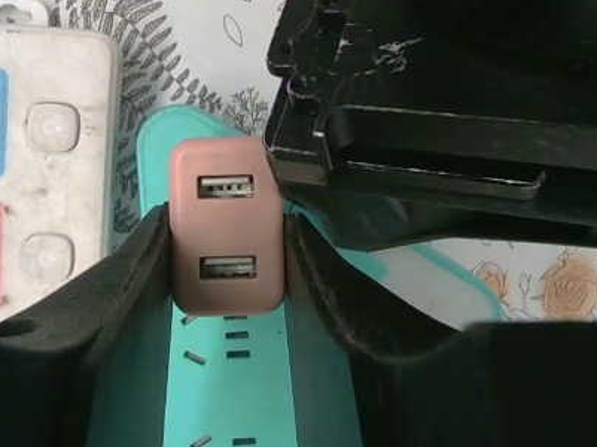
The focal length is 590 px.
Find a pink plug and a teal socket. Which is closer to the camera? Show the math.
Pink plug: at (228, 225), depth ≈ 12.8 cm
Teal socket: at (250, 435), depth ≈ 19.2 cm
Depths: 12.8 < 19.2
Closer to the camera: pink plug
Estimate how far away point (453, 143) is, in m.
0.09
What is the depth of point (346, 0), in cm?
11.1
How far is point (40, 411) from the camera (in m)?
0.05
